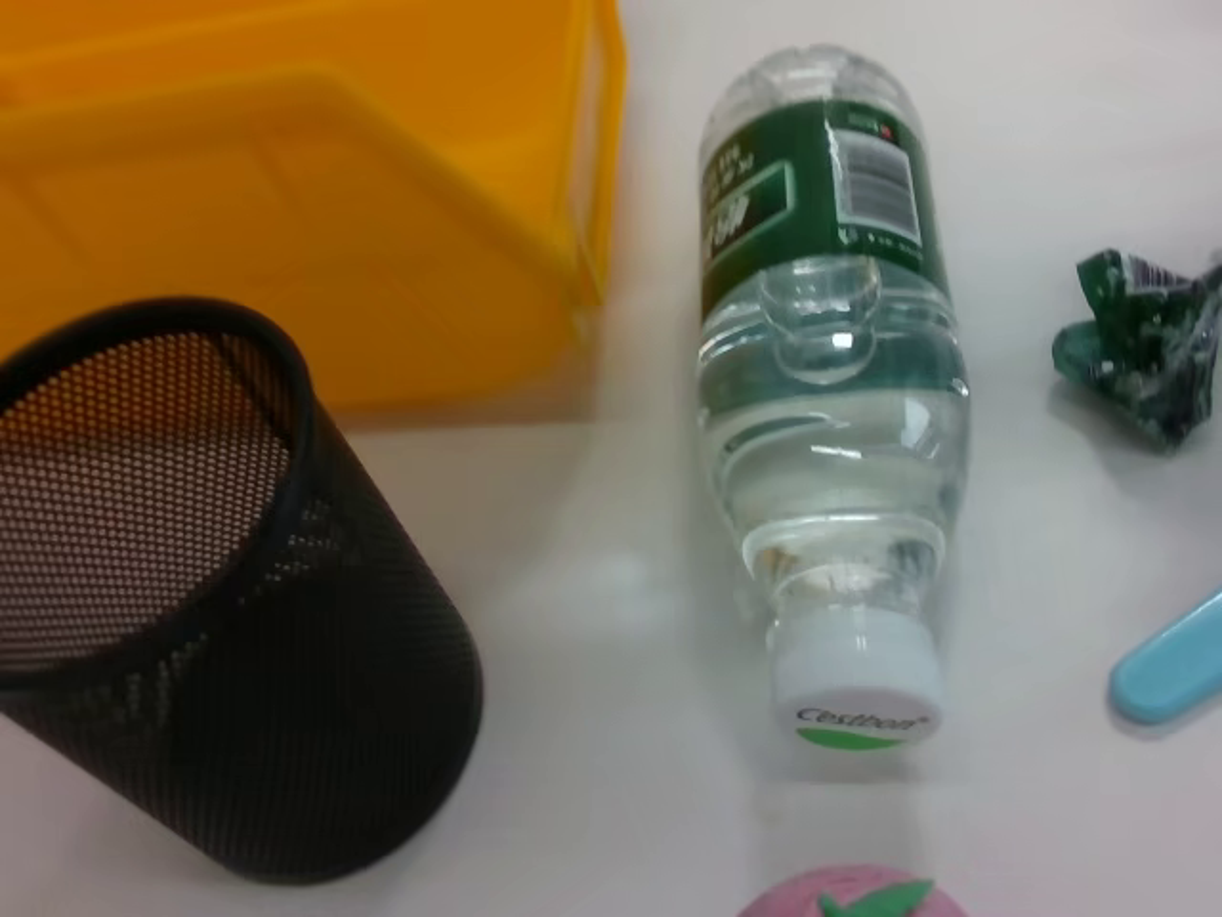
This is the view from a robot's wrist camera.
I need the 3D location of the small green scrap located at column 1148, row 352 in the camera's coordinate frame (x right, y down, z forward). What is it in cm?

(12.8, -2.6, 27.3)

